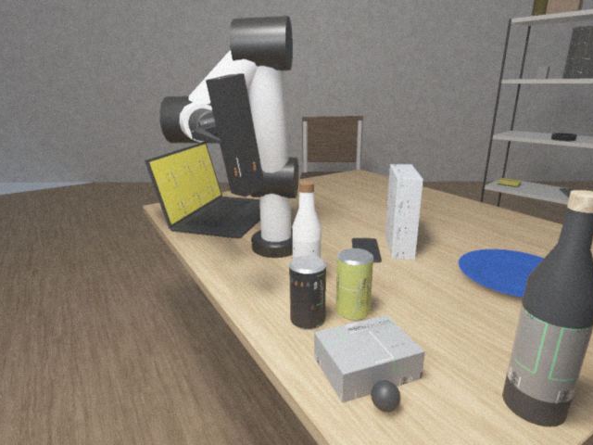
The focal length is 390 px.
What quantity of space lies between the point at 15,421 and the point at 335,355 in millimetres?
1400

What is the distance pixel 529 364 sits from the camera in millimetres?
500

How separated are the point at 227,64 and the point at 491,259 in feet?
2.475

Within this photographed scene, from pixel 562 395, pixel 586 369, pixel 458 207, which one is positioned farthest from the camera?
pixel 458 207

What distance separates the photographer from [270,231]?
0.995 meters

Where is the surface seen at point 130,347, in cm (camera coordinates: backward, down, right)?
(-172.0, 55.6, -74.3)

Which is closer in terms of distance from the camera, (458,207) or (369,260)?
(369,260)

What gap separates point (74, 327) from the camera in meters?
1.858

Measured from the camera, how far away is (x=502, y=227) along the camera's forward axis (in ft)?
3.835

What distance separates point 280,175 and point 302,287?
1.127ft

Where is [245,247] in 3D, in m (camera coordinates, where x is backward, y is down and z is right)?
(-1.052, 0.069, -0.140)

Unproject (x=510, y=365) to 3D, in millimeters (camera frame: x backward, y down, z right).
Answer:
(-537, 194, 289)

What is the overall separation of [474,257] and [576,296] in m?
0.520

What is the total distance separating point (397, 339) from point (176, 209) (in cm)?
83.2

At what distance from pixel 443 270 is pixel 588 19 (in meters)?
1.639

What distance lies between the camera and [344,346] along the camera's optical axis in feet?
1.921

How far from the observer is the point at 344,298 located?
0.723m

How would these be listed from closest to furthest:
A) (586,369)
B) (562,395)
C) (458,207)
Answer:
(562,395) → (586,369) → (458,207)

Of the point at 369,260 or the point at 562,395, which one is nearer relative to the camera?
the point at 562,395

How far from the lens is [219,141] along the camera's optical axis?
25.01 inches

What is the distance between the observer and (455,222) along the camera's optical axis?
121.0 centimetres

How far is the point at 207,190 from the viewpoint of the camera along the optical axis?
4.530ft
